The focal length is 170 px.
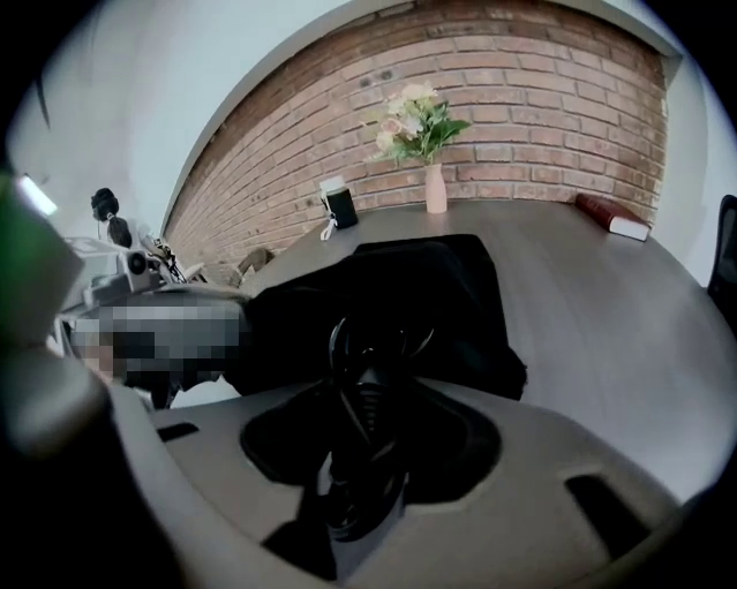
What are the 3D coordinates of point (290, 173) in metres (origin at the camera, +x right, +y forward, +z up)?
(-0.358, 0.650, 0.547)

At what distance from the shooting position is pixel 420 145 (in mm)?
305

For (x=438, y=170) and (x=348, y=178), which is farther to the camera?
(x=348, y=178)

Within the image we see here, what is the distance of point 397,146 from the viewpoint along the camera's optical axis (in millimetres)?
309

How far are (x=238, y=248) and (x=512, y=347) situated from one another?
5.523 ft

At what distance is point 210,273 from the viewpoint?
193.2cm

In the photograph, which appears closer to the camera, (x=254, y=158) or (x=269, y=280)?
(x=269, y=280)

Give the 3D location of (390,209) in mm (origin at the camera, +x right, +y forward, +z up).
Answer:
(80, 590, 312)

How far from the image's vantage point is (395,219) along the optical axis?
19.11 inches

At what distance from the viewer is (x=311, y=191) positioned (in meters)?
0.68

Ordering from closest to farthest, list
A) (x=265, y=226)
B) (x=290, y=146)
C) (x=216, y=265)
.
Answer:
(x=290, y=146)
(x=265, y=226)
(x=216, y=265)

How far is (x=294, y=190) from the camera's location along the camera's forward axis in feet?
2.31

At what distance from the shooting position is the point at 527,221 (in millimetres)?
299

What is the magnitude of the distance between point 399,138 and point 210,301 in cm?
44.1

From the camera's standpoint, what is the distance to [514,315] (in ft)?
0.52

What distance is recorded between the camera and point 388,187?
56.9 cm

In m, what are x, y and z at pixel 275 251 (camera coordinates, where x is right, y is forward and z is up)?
(-0.622, 1.056, 0.281)

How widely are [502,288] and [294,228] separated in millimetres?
951

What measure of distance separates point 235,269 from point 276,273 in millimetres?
926

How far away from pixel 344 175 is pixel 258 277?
0.49 metres

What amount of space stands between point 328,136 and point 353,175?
0.18m

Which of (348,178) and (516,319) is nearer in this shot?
(516,319)

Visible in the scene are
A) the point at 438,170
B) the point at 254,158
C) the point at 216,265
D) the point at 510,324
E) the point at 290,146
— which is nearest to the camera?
the point at 510,324
